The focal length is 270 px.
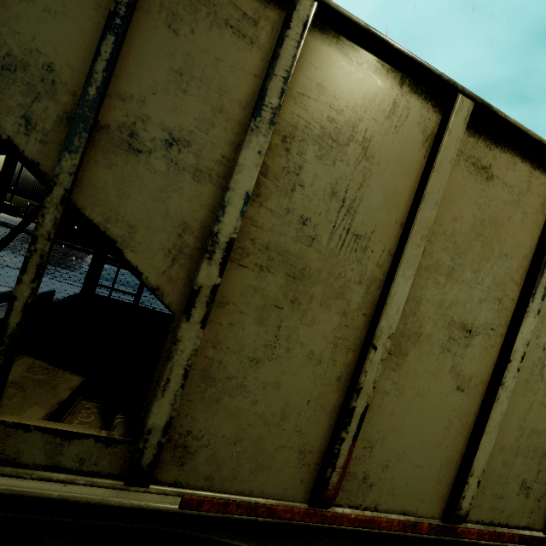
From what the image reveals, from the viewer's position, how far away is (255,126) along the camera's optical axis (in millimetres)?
1452

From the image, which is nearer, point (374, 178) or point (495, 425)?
point (374, 178)

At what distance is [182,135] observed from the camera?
1447 millimetres

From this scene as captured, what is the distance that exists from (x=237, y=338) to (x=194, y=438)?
2.09 ft

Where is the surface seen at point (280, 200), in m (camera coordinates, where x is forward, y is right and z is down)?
(1.60, 0.04, -0.42)

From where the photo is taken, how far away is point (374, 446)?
6.21ft

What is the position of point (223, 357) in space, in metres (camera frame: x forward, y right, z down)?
(1.60, -0.29, 0.49)

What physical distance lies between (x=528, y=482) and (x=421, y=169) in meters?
2.74

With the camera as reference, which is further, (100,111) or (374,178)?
(374,178)

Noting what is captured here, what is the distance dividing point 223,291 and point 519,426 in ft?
8.59

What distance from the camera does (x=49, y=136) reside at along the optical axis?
1.31 meters

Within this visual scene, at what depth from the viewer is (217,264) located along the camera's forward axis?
1.46 m

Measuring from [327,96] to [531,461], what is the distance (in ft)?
10.7

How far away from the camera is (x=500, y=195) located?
1.97m

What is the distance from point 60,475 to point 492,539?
3.18 meters

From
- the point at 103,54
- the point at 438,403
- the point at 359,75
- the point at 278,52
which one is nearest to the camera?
the point at 103,54

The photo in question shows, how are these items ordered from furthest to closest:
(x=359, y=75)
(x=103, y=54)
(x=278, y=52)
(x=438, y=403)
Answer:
1. (x=438, y=403)
2. (x=359, y=75)
3. (x=278, y=52)
4. (x=103, y=54)

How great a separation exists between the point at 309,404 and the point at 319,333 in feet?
1.54

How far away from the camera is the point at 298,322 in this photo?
1687mm

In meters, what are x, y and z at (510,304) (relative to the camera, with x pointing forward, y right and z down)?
(2.07, 1.80, 0.24)

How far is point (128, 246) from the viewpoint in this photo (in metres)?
1.43

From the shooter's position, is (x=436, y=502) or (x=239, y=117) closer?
(x=239, y=117)

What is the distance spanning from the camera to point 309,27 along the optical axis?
1.55 metres
